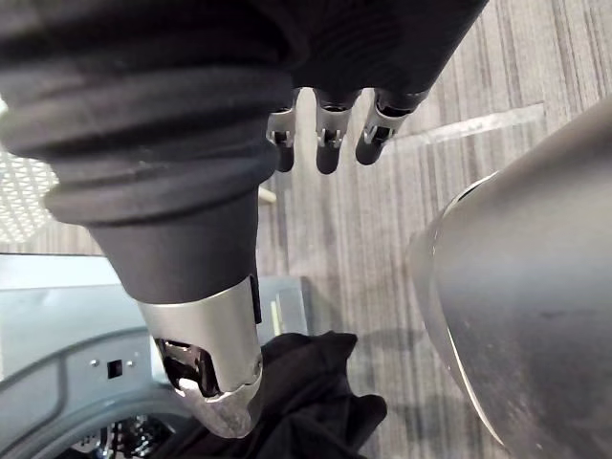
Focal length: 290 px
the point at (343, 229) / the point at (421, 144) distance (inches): 9.1
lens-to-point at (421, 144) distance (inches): 22.7
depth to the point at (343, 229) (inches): 25.4
